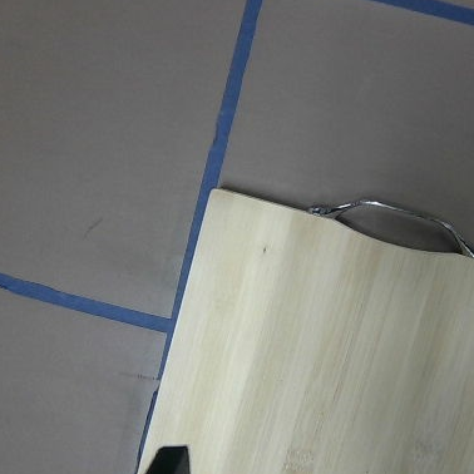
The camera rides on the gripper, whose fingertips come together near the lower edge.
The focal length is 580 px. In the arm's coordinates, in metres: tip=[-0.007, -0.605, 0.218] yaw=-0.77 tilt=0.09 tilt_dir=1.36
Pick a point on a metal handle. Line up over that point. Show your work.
Metal handle: at (405, 211)
Where the gripper would land: (354, 331)
Gap right in the picture ≈ 0.033 m
Gap up in the picture ≈ 0.075 m
Picture right, in the arm's axes = (cos(yaw), sin(yaw)) = (cos(-0.77), sin(-0.77)) = (0.718, -0.696)
Picture up, in the arm's axes = (-sin(yaw), cos(yaw)) = (0.696, 0.718)
Move = gap right × picture right + gap up × picture up = 0.033 × (0.718, -0.696) + 0.075 × (0.696, 0.718) = (0.076, 0.031) m
Goal = tip + move = (-0.007, -0.605) + (0.076, 0.031) = (0.069, -0.574) m
Length of the move = √(0.076² + 0.031²) = 0.082 m
Lined up to begin with (within 0.02 m)? 0.082 ≥ 0.02, so no
